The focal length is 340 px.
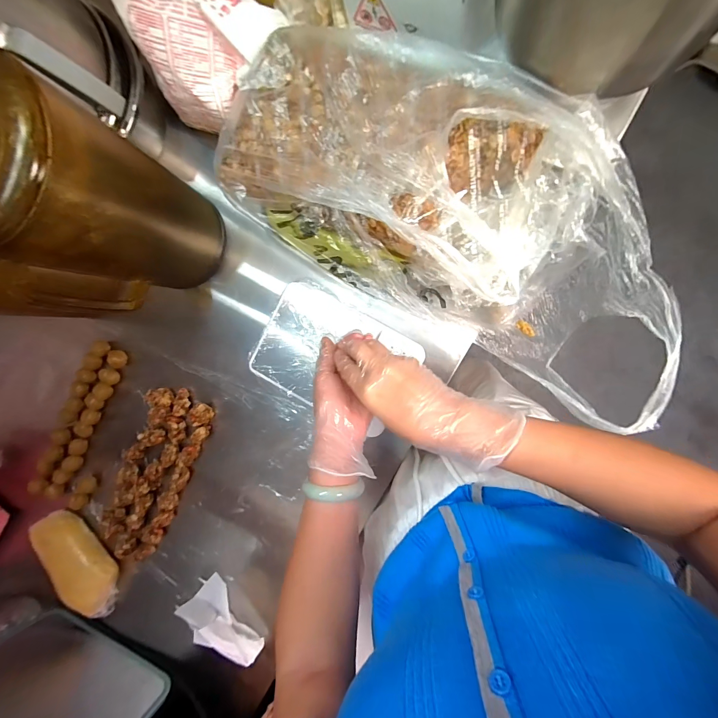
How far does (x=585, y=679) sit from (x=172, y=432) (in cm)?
58.0

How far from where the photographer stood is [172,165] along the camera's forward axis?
600 millimetres

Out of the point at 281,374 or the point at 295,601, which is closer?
the point at 295,601

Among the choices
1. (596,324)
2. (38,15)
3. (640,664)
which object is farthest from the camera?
(596,324)

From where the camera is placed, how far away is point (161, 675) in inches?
23.85

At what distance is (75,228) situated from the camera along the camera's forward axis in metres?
0.325

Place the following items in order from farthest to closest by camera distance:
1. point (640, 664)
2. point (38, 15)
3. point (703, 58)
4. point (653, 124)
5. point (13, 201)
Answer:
point (653, 124) → point (38, 15) → point (703, 58) → point (13, 201) → point (640, 664)

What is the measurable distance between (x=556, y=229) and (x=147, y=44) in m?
0.549

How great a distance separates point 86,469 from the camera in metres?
0.631

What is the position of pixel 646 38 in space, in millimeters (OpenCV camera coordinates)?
(262, -291, 308)

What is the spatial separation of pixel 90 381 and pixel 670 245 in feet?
7.088

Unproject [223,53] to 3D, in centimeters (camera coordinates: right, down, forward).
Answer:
(-17.8, -40.2, 44.7)

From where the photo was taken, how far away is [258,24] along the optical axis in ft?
1.371

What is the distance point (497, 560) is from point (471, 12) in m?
0.570

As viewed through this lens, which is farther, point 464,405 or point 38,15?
point 38,15

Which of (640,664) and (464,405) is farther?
(464,405)

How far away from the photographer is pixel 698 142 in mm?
1350

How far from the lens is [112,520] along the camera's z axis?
0.613 meters

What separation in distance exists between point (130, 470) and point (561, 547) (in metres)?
0.655

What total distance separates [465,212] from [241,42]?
0.359 meters

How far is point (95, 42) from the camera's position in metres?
0.427

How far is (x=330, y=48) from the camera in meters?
0.352

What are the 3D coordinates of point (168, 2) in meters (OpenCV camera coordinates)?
(-0.221, -0.414, 0.394)
